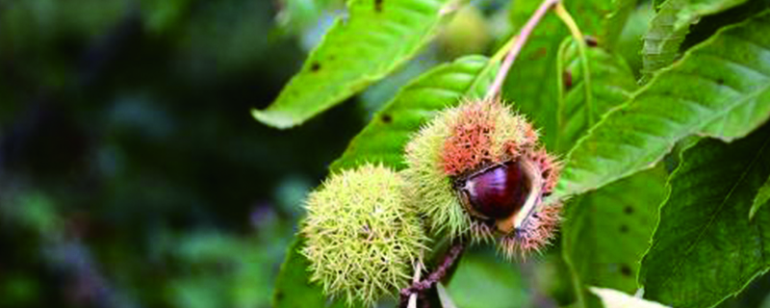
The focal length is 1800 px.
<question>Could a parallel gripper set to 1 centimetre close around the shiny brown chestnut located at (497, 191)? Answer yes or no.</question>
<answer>No</answer>
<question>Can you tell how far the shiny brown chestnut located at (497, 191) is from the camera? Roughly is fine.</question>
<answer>~65 centimetres</answer>
